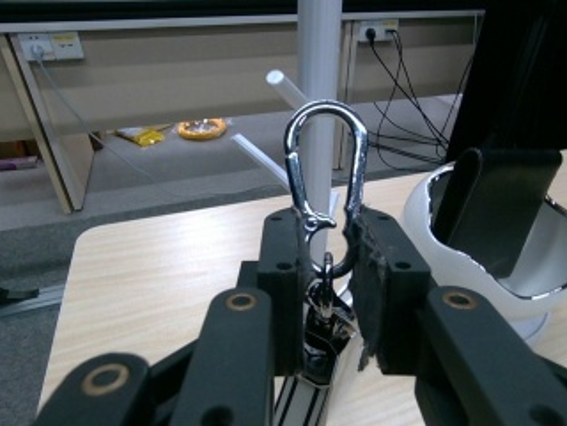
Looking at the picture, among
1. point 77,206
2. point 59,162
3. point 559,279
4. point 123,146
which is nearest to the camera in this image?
point 559,279

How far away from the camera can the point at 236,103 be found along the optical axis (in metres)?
1.608

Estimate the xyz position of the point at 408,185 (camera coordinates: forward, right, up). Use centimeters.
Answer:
(51.6, 17.0, 3.7)

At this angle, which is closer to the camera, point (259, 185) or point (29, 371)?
point (29, 371)

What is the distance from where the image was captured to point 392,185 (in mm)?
516

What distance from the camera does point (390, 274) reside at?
0.249ft

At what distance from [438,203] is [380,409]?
0.156m

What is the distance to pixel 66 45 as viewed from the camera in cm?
131.5

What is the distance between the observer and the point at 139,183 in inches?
74.45

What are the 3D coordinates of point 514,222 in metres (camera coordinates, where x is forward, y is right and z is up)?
(0.299, 0.184, -0.008)

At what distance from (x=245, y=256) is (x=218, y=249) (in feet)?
0.102

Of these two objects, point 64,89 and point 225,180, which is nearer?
point 64,89

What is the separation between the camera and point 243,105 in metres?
1.624

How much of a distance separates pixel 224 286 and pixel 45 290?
1.154 metres

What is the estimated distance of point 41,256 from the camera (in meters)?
1.432

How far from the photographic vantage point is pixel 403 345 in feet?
0.263

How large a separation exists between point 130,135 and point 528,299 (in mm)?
2366
